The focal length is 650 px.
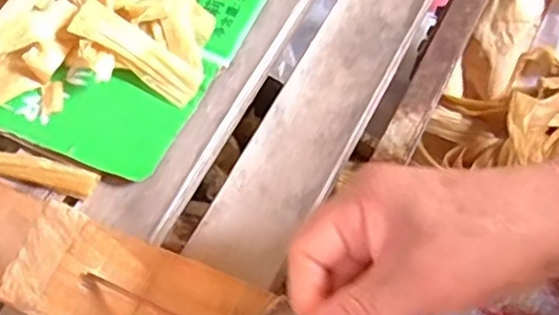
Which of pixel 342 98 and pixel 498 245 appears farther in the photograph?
pixel 342 98

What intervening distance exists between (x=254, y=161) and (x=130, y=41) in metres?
0.110

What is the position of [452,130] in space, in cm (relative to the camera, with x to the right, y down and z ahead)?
(16.0, -2.5, 60.1)

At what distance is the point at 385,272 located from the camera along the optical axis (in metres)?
0.255

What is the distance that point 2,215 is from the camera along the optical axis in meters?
0.370

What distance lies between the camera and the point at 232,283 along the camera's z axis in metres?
0.345

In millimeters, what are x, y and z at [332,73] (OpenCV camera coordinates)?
(35, -56, 432)

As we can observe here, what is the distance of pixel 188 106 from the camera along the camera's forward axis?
0.413m

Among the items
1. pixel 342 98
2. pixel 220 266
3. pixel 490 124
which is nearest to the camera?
pixel 220 266

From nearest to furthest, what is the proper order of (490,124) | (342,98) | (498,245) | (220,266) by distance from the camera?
(498,245), (220,266), (342,98), (490,124)

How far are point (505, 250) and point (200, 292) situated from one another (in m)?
0.165

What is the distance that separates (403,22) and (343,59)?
5.1cm

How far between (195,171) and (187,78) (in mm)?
60

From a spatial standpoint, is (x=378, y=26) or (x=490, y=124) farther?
(x=490, y=124)

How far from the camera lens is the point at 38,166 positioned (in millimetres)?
398

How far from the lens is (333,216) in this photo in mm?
271

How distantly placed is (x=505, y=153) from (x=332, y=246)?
343mm

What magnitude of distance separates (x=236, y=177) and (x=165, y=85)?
0.248 ft

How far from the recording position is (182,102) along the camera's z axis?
41.5cm

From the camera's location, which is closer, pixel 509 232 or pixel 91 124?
pixel 509 232

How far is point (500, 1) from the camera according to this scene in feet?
2.038

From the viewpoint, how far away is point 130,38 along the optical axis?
1.349ft

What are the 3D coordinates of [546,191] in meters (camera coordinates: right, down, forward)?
(0.106, 0.013, 0.257)
